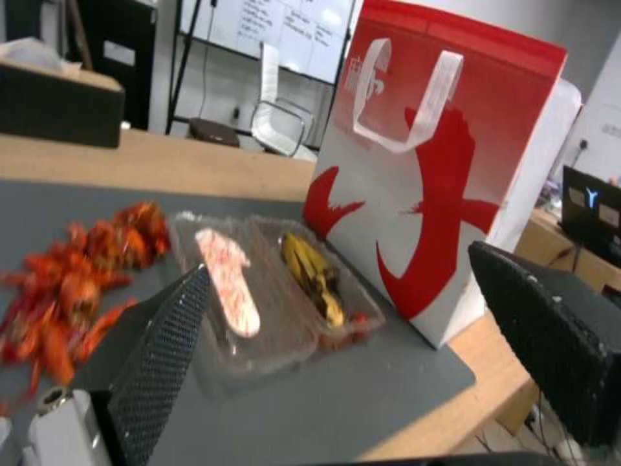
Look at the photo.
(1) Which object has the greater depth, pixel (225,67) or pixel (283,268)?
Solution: Pixel (225,67)
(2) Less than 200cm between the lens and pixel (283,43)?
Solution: No
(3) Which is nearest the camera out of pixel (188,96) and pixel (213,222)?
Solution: Pixel (213,222)
